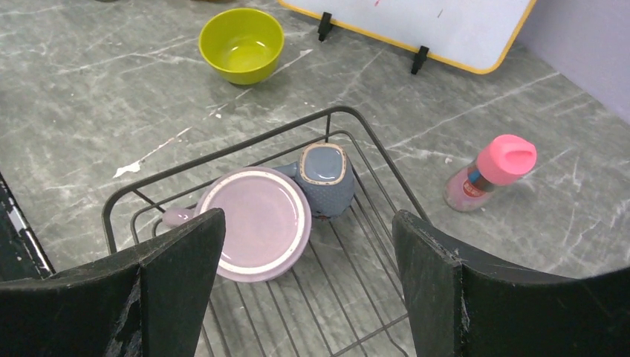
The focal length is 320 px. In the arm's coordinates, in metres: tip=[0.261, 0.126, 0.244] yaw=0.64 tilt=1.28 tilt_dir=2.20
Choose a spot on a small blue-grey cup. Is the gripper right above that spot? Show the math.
Small blue-grey cup: pixel (322, 175)
Spot straight below the gripper: (307, 276)
Gap right in the image ≈ 0.012 m
Gap up in the image ≈ 0.075 m
Image right, in the arm's axes = (cos(yaw), sin(yaw)) = (cos(0.64), sin(0.64)) = (0.802, 0.597)
Image up, in the arm's axes = (-sin(yaw), cos(yaw)) = (-0.597, 0.802)
Move = gap right × image right + gap up × image up = 0.012 × (0.802, 0.597) + 0.075 × (-0.597, 0.802) = (-0.035, 0.067) m
Goal = tip + move = (0.261, 0.126) + (-0.035, 0.067) = (0.226, 0.193) m
Distance to move = √((-0.035)² + 0.067²) = 0.076 m
Lined up (within 0.02 m)? 0.076 ≥ 0.02, so no
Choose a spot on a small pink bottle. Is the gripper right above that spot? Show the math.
Small pink bottle: pixel (504, 161)
Spot straight below the gripper: (307, 276)
Gap right in the image ≈ 0.178 m
Gap up in the image ≈ 0.088 m
Image right, in the arm's axes = (cos(yaw), sin(yaw)) = (cos(0.64), sin(0.64)) = (0.802, 0.597)
Image up, in the arm's axes = (-sin(yaw), cos(yaw)) = (-0.597, 0.802)
Move = gap right × image right + gap up × image up = 0.178 × (0.802, 0.597) + 0.088 × (-0.597, 0.802) = (0.090, 0.177) m
Goal = tip + move = (0.261, 0.126) + (0.090, 0.177) = (0.351, 0.303) m
Distance to move = √(0.090² + 0.177²) = 0.199 m
Lined up (within 0.02 m)? 0.199 ≥ 0.02, so no
